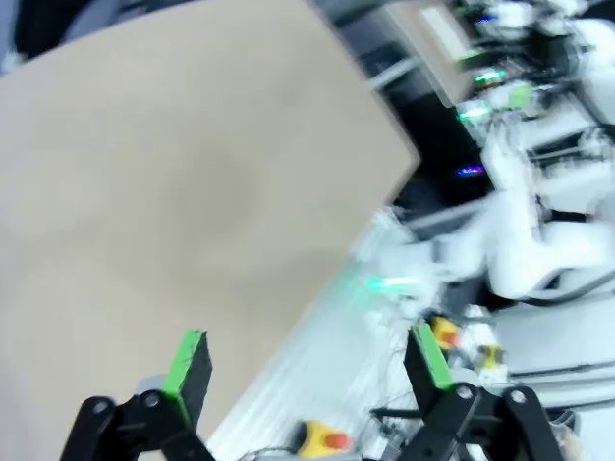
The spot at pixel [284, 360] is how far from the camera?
69.0 centimeters.

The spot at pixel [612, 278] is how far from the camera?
178.3 centimeters.

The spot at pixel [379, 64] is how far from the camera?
217.3 centimeters.

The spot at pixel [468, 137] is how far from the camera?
172.5 centimeters.

